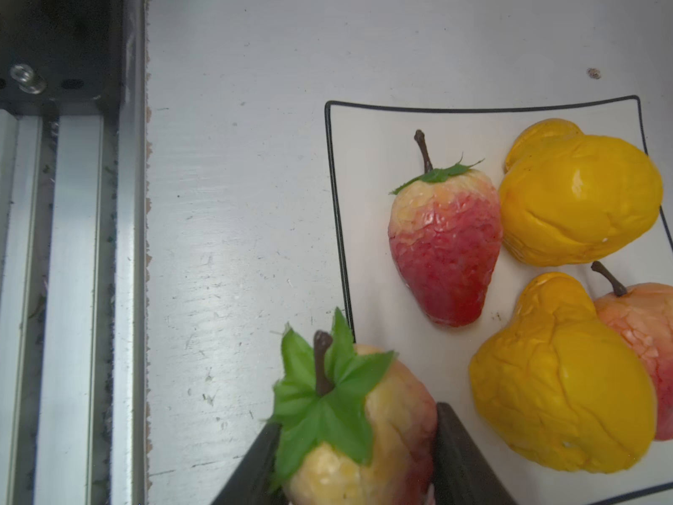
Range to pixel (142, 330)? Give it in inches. 5.7 inches, roughly.
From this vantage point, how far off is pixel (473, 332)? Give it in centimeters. Roughly 16.3 centimeters from the viewpoint.
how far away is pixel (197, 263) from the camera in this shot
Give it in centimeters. Its depth is about 15.5 centimeters.
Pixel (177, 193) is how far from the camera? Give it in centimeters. Pixel (177, 193) sits about 16.2 centimeters away.
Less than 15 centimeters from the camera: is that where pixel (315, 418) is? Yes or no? Yes
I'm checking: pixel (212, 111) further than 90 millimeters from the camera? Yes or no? Yes
